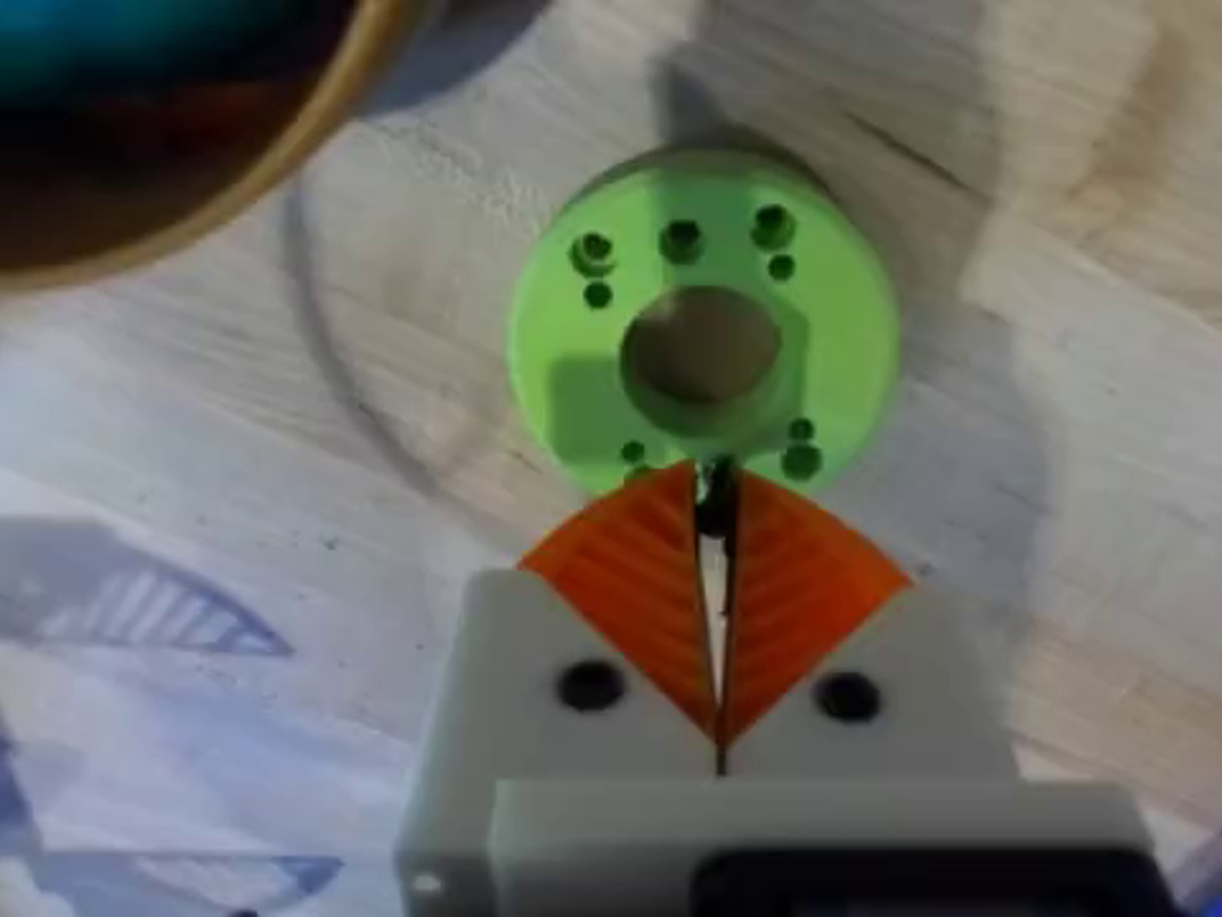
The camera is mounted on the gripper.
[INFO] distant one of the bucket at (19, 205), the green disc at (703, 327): the green disc
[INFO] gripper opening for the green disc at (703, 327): 8.5 centimetres
